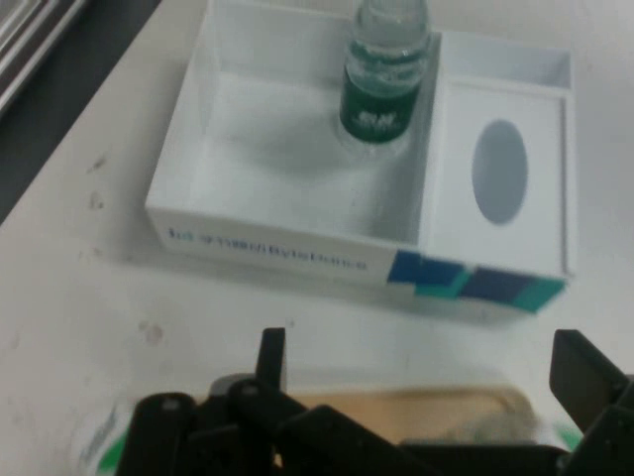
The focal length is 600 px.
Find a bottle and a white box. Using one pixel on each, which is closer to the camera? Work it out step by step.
Bottle: pixel (384, 75), depth: about 43.4 cm
White box: pixel (287, 213), depth: about 48.5 cm
Comparison: 43.4 < 48.5
Closer: bottle
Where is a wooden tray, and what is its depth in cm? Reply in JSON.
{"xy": [416, 409], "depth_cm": 42.3}
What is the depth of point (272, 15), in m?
0.51
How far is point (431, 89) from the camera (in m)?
0.50
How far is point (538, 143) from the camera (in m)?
0.46
